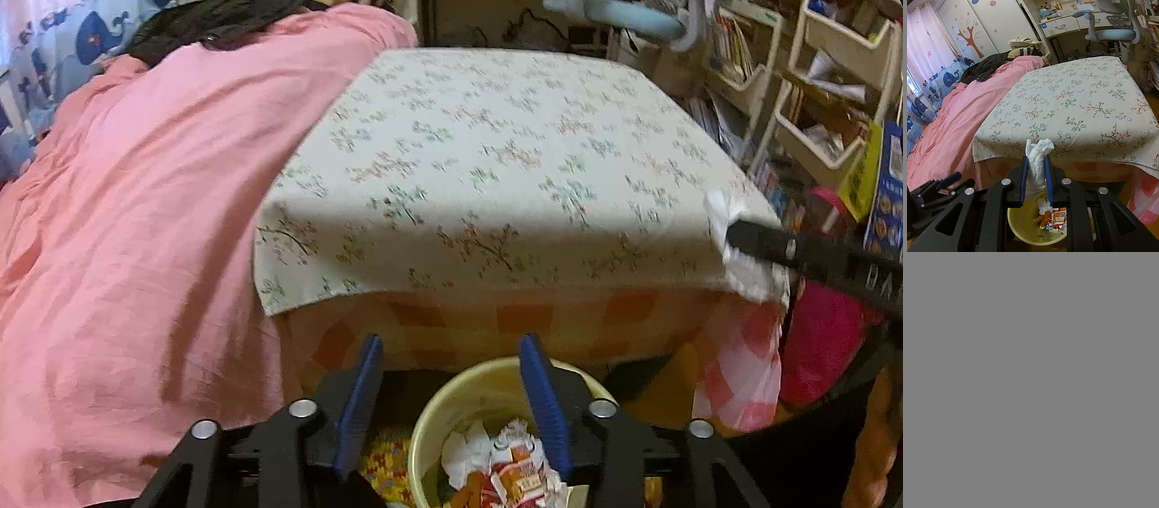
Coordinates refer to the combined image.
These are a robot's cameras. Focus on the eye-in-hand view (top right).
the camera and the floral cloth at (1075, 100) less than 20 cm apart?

nope

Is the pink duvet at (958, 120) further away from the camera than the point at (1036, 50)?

nope

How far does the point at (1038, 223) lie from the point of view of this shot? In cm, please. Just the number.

39.0

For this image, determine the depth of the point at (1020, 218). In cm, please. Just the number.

32.9

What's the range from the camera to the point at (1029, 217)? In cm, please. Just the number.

38.4

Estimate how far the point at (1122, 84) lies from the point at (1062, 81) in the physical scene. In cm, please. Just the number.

20.8

